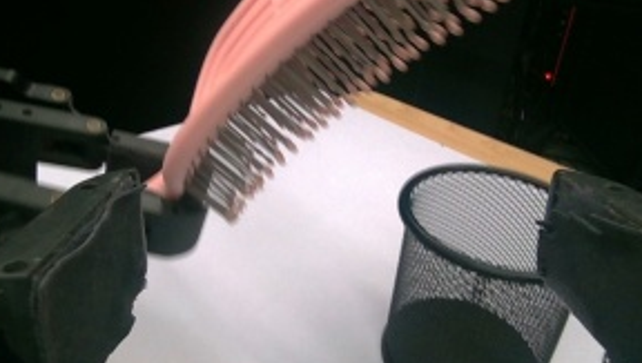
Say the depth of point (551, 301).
The depth is 20.5 centimeters.
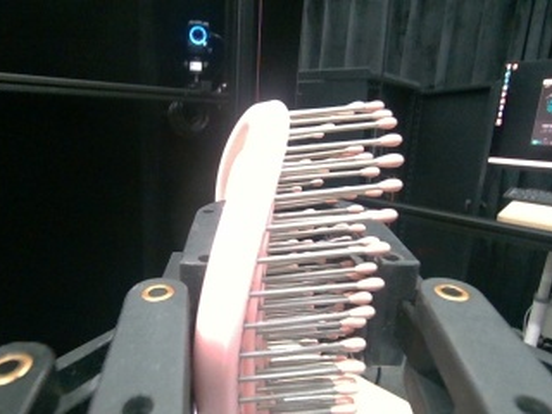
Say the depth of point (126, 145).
The depth is 114.5 centimeters.
